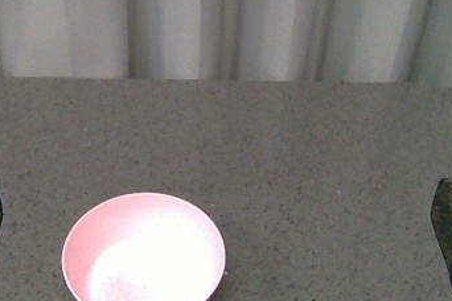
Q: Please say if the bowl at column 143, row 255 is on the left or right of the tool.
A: Looks like left.
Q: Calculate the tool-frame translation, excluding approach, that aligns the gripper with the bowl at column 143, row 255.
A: You'd move 3cm to the left and 29cm down.
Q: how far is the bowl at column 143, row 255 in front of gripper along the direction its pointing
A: Approx. 23cm.
